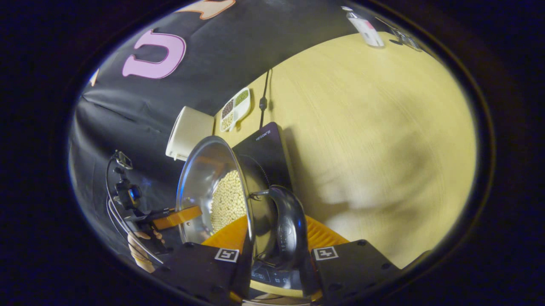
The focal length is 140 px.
Is the distance from the camera to the pot at 213,187 smaller than the distance from the camera to the beans at 228,199?
=> No.
distance camera the cooktop at 266,148
Use mm. A rough figure will do. Say it as you would aloud.
=> Two hundred thirty-two millimetres.
Which of these two is further from the camera: the spot at 275,69, the spot at 314,75?
=> The spot at 275,69.
In the actual world, the cooktop at 266,148 is how far from the pot at 213,187 (mm)? A rough figure will do. Say it as you would aloud.
=> One hundred fifty-seven millimetres.
Distance of the spot at 354,182 relative to the beans at 228,199 (mm)? A rough figure will do. Say it as you would aloud.
=> Two hundred sixteen millimetres.
What is the depth value of the spot at 354,182 (mm)? A rough figure will do. Say it as you would aloud.
=> One hundred seventy-three millimetres.
